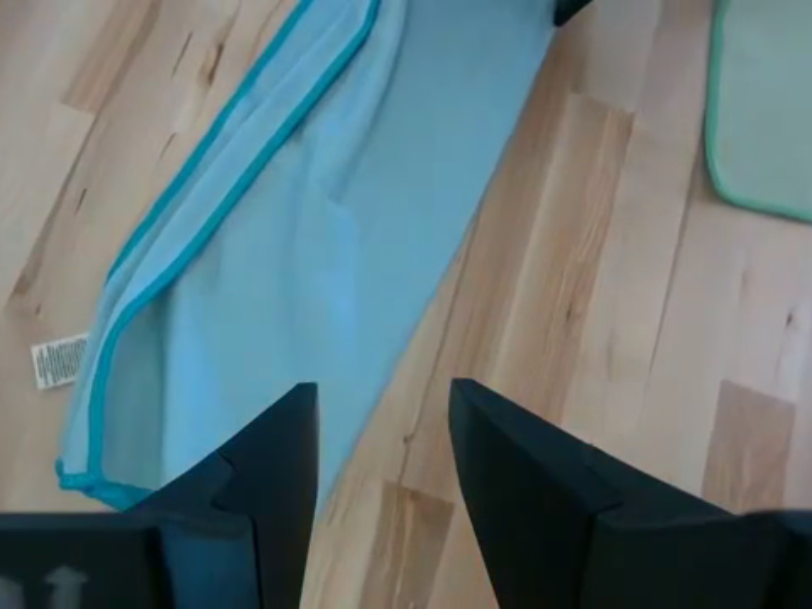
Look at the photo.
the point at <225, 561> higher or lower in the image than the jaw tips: lower
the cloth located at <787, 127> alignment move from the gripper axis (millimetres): right: 281, up: 47
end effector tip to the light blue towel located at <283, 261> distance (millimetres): 205
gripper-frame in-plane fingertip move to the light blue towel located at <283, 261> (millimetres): left: 38, down: 24
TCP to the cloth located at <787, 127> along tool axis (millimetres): 271
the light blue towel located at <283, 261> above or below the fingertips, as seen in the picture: above
